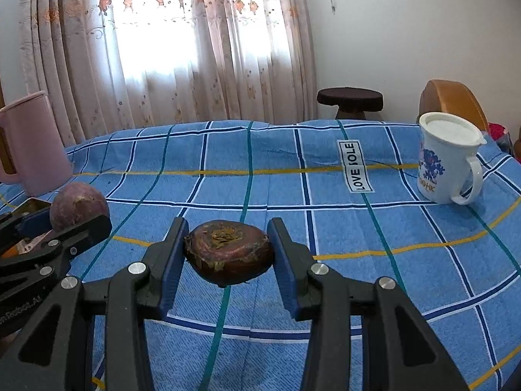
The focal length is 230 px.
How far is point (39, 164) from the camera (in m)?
0.386
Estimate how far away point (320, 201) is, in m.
0.266
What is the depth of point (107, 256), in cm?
22.6
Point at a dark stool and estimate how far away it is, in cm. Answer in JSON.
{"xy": [349, 101], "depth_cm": 165.5}
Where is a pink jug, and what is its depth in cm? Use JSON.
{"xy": [25, 144], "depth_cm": 35.9}
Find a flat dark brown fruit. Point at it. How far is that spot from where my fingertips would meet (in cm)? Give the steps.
Where the fingertips would meet: pixel (227, 227), depth: about 12.9 cm
Flat dark brown fruit: pixel (229, 251), depth: about 9.6 cm
Ahead = object depth - fingertip depth = 9.6 - 12.9 = -3.3 cm
Right of the fingertips: about 0.1 cm
Down from the fingertips: about 0.1 cm
Total distance = sqrt(ahead^2 + right^2 + down^2) = sqrt((-3.3)^2 + 0.1^2 + 0.1^2) = 3.3 cm
